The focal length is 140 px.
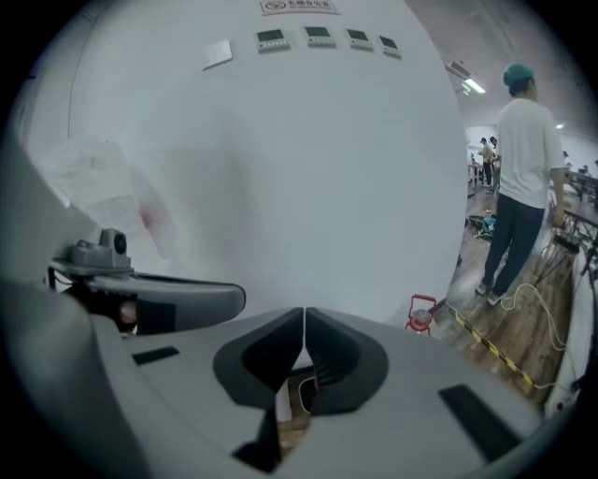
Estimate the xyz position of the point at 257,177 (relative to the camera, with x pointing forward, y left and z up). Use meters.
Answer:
(0.312, 0.109, 0.148)

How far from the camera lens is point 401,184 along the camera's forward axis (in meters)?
0.377

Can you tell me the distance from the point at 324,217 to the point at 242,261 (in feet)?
0.856

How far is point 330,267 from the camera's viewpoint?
43.8 centimetres

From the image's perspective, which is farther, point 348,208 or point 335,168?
point 348,208

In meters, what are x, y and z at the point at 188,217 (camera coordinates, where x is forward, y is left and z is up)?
(0.311, 0.304, 0.058)

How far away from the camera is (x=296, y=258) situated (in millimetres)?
407

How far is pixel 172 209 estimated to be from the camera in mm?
294

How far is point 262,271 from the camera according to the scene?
404mm

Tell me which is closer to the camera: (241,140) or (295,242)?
(241,140)

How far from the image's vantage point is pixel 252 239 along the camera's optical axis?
0.365 metres

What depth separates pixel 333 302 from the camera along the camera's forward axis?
1.631ft

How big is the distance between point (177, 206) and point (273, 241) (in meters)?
0.281

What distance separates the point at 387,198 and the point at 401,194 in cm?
6.1

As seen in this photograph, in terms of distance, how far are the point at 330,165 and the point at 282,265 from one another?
303mm

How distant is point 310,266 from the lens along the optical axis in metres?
0.425

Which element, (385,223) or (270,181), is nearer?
(270,181)
